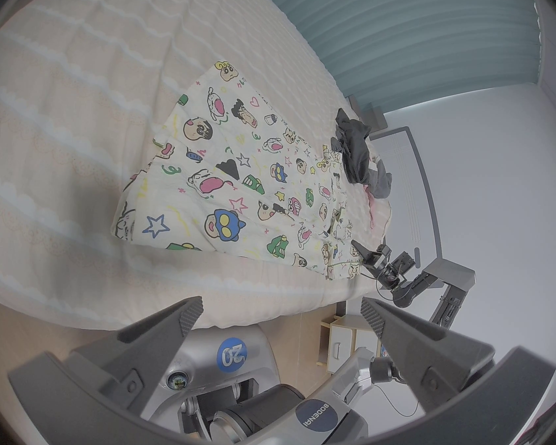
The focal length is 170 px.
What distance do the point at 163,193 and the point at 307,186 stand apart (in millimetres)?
330

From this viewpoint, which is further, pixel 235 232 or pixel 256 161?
pixel 256 161

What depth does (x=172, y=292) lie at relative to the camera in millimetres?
167

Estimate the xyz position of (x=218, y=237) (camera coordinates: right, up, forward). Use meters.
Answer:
(-0.073, -0.019, 0.205)

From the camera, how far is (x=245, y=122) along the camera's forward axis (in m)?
0.283

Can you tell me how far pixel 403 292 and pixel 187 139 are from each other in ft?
2.064

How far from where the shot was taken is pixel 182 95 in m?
0.187

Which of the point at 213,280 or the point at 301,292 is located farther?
the point at 301,292

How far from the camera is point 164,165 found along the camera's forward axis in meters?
0.164

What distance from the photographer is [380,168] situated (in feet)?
3.274

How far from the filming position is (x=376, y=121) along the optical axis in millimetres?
1448

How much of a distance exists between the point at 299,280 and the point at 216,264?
0.191m

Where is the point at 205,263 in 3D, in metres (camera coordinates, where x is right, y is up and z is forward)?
(-0.089, -0.051, 0.200)

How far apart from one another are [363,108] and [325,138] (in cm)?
157.9

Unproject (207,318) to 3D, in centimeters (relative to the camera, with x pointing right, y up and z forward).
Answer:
(-9.5, -12.8, 20.3)

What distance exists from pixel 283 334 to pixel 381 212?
968 millimetres

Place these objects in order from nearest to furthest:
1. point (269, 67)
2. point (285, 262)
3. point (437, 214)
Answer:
point (285, 262) < point (269, 67) < point (437, 214)

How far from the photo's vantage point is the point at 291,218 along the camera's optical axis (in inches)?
12.59

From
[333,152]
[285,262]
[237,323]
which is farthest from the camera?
[333,152]

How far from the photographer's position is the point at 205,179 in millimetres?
199

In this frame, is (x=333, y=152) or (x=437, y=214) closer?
(x=333, y=152)

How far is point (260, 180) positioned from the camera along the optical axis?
0.285 meters

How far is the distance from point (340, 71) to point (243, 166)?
5.423 feet
